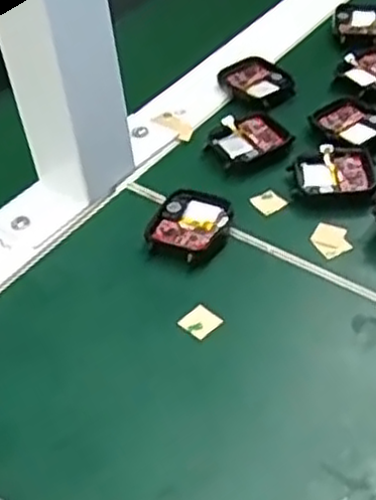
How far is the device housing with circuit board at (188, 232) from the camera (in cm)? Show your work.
Opposite edges: (151, 218), (226, 241)
True size ≈ 4.1 cm
Size in the image = √((226 − 151)² + (241 − 218)²) = 78 px
Focal length ≈ 740 px
Depth = focal length × true size ÷ size in the image = 740 × 4.1 ÷ 78 = 38.9 cm
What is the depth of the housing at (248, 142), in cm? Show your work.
Opposite edges: (206, 142), (292, 142)
True size ≈ 5.0 cm
Size in the image = 292 − 206 = 86 px
Depth = focal length × true size ÷ size in the image = 740 × 5.0 ÷ 86 = 43.0 cm
